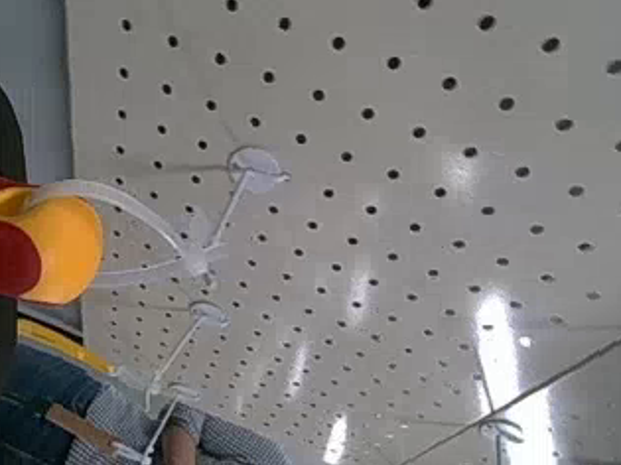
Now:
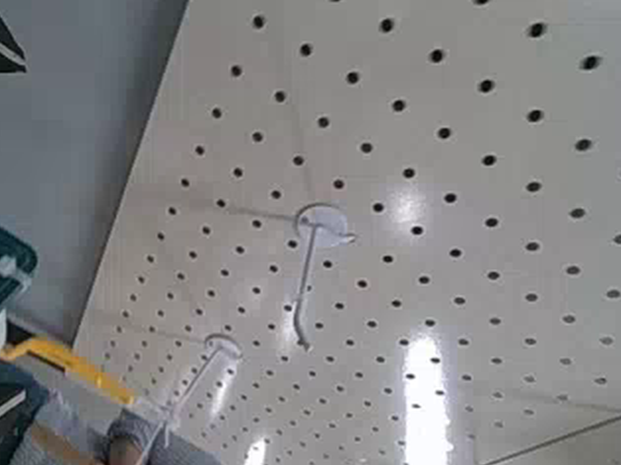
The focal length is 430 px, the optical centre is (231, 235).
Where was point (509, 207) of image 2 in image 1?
[430, 113]
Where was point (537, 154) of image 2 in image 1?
[440, 45]
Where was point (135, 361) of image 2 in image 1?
[138, 339]
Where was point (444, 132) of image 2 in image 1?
[338, 43]
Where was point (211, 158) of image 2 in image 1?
[134, 120]
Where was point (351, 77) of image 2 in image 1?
[230, 4]
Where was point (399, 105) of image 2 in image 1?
[284, 23]
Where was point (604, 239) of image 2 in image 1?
[544, 129]
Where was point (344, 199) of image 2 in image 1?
[265, 137]
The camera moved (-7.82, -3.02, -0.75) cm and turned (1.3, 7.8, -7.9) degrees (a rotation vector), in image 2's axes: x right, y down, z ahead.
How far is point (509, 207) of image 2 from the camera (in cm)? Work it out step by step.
Match in image 1: (430, 113)
Lens distortion: small
Without the rotation = (430, 113) rotated by (-1.3, -7.8, 7.9) degrees = (375, 152)
Disparity in x = 375 - 509 = -134 px
Pixels from centre = 375 - 231 = 144 px
Depth = (focal length * move right - pixels from centre * move ahead) / disparity = (430 * (-7.82) - 144 * (-0.75)) / (-134) = (-3362.6 - (-108)) / (-134) = -3254.6 / (-134) = 24.3 cm
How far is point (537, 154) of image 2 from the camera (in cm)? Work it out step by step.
Match in image 1: (440, 45)
Lens distortion: small
Without the rotation = (440, 45) rotated by (-1.3, -7.8, 7.9) degrees = (392, 91)
Disparity in x = 392 - 537 = -145 px
Pixels from centre = 392 - 231 = 161 px
Depth = (focal length * move right - pixels from centre * move ahead) / disparity = (430 * (-7.82) - 161 * (-0.75)) / (-145) = (-3362.6 - (-120.75)) / (-145) = -3241.85 / (-145) = 22.4 cm
